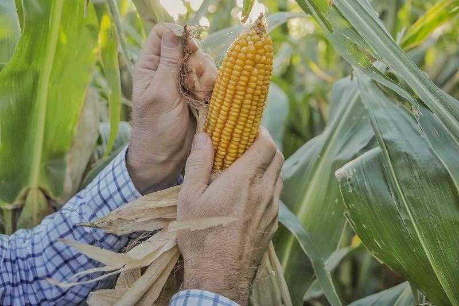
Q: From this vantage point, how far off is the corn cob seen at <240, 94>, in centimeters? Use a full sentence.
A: The corn cob seen at <240, 94> lies at roughly 70.1 centimeters from the camera.
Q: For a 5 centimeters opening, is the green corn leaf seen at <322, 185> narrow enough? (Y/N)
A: N.
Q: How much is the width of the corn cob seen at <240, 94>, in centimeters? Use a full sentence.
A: The physical width of the corn cob seen at <240, 94> comes out to 5.3 centimeters.
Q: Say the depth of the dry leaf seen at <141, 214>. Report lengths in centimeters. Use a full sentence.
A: The dry leaf seen at <141, 214> is at a depth of 73.0 centimeters.
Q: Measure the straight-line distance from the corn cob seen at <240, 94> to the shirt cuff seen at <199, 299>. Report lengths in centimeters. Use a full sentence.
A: The corn cob seen at <240, 94> and the shirt cuff seen at <199, 299> sit about 20.3 centimeters from each other.
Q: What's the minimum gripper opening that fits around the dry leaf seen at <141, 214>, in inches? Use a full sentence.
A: The breadth of the dry leaf seen at <141, 214> is about 1.3 inches.
